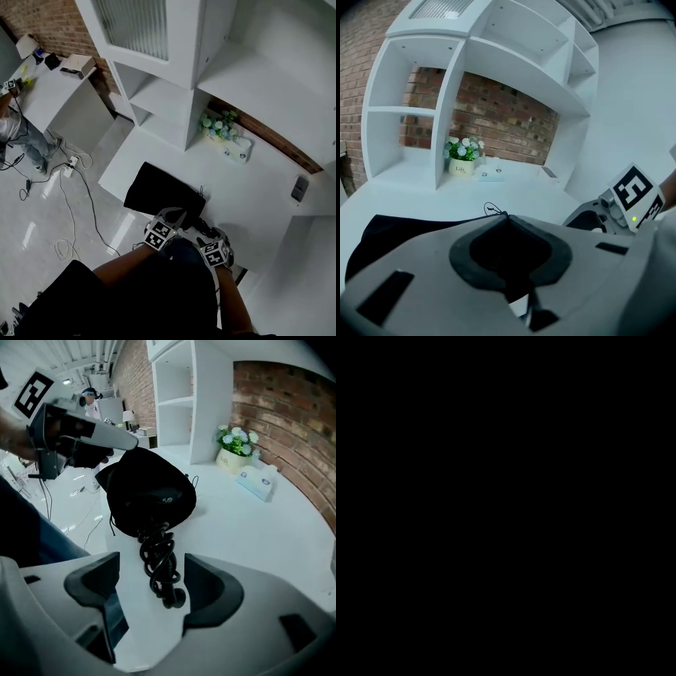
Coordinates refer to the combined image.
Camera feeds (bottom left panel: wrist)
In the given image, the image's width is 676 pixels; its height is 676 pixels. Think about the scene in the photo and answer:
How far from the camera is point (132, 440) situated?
4.40 inches

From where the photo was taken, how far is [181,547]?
19.7 centimetres

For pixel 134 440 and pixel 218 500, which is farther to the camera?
pixel 218 500

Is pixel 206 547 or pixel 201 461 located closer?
pixel 206 547

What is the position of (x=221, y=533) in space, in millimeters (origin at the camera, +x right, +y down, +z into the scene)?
(121, 57, 215)

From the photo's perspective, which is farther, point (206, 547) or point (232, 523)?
point (232, 523)

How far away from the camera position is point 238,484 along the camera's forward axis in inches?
12.79

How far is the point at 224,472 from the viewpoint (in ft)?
1.214

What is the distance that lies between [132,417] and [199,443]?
1612mm

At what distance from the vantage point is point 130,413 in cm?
112.4

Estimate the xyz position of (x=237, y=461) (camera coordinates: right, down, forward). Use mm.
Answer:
(279, -177, 337)

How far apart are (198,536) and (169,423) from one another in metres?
0.597

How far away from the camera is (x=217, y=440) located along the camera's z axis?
0.352 m

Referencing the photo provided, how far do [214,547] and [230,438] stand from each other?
0.374m

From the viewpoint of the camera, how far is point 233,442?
30.0cm

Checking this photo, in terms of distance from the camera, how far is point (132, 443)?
0.115 meters

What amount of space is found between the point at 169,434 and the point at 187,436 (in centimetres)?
14.2
